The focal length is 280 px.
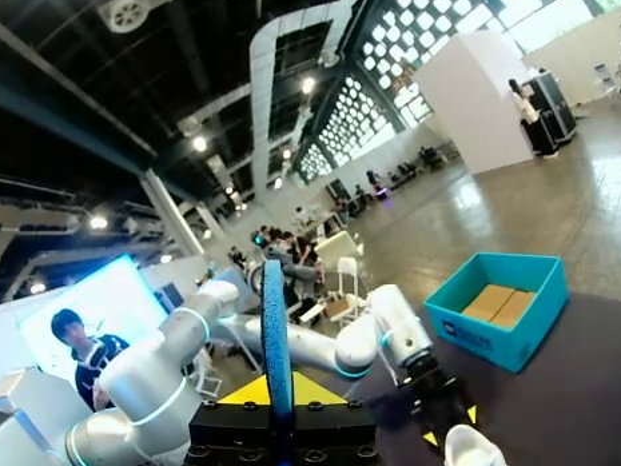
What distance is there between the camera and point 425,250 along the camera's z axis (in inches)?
146.59

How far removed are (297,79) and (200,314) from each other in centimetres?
745.2

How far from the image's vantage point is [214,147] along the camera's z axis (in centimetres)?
709.3

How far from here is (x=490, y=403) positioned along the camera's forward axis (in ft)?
1.52

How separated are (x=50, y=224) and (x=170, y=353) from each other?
6.57 meters

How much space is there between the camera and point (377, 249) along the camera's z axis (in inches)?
201.44

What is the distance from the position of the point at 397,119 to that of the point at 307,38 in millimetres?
3334

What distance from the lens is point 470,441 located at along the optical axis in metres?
0.34

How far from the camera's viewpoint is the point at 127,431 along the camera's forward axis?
27.3 cm

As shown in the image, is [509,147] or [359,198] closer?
[509,147]

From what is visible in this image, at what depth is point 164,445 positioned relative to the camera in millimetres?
281

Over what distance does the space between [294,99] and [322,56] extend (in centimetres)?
162.0

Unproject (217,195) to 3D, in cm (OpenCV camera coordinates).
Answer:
(-274.6, -116.2, 801.8)

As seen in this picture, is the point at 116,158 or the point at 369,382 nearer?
the point at 369,382

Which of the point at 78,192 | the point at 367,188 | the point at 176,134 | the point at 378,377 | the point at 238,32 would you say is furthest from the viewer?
the point at 367,188

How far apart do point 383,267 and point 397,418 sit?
359.0cm

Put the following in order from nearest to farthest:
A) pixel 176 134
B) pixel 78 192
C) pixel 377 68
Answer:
pixel 78 192, pixel 176 134, pixel 377 68

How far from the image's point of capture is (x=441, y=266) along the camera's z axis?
302.6 cm

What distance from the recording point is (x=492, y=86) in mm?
3730

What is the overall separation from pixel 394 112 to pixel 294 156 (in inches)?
130.83

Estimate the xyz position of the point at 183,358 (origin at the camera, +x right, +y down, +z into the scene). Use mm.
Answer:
(-213, 209, 406)

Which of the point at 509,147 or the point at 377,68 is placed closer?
the point at 509,147

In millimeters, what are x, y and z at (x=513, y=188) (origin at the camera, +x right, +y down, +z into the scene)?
(3160, -797, 3521)
